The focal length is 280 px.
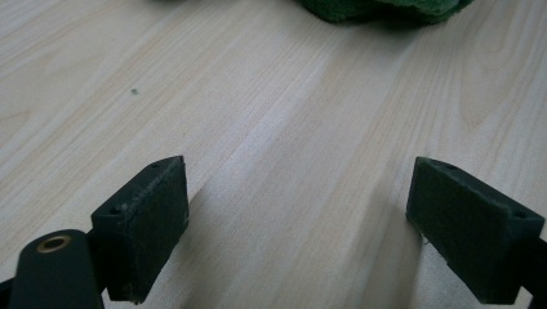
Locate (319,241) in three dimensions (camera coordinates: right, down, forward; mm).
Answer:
(16, 31, 99)

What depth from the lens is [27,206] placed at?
0.342 feet

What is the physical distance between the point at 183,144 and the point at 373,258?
3.33 inches

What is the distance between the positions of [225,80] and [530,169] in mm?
135

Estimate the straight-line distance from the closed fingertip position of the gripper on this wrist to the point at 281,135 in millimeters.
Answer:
17

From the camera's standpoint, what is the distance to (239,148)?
0.12 meters

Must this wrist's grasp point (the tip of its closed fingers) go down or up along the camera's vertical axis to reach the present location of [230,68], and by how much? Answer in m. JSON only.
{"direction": "up", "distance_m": 0.049}

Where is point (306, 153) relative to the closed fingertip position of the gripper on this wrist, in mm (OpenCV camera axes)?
(4, -8, 1)

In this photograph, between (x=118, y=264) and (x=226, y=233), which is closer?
(x=118, y=264)

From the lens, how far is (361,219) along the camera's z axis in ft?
0.34

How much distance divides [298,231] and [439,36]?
0.420 ft

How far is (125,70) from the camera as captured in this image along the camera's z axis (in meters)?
0.14

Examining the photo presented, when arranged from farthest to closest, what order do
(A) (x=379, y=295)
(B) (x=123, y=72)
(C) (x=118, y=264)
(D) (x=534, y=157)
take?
(B) (x=123, y=72)
(D) (x=534, y=157)
(A) (x=379, y=295)
(C) (x=118, y=264)

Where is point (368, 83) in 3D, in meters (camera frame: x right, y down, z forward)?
(0.045, -0.034, 0.132)

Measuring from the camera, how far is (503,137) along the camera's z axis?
0.389ft

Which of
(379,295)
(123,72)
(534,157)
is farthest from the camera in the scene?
(123,72)

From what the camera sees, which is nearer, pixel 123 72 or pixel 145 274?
pixel 145 274

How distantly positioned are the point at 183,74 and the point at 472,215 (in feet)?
0.41

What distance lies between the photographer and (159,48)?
0.14 m

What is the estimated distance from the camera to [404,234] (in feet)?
0.33

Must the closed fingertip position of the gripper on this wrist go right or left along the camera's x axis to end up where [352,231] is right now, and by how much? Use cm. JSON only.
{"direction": "right", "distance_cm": 1.9}

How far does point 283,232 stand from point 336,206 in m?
0.02

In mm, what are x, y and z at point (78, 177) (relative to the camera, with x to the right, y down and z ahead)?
(-77, 9, 110)

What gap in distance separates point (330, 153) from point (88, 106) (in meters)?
0.11

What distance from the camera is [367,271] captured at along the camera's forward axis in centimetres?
9.4

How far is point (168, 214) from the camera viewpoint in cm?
7.6

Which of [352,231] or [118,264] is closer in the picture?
[118,264]
